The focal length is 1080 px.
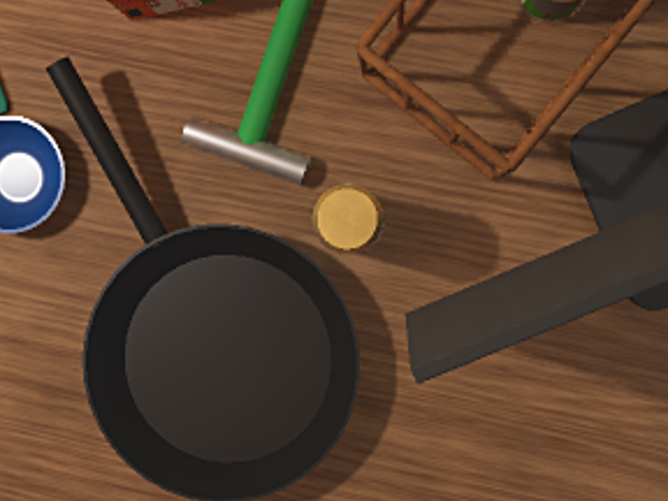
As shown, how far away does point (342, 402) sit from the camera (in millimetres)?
917

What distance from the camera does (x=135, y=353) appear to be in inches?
37.63

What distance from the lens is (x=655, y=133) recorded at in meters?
0.923

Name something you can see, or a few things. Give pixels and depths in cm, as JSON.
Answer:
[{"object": "bowl", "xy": [8, 175], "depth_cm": 96.1}, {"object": "hammer", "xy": [288, 24], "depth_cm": 92.4}]

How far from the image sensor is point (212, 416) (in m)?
0.952

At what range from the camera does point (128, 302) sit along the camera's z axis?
3.097 feet

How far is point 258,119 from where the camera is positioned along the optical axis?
0.926m

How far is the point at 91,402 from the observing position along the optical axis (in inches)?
36.10

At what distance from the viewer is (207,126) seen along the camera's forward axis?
930 mm

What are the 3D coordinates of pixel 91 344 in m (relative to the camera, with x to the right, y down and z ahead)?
(-0.211, 0.082, 0.921)
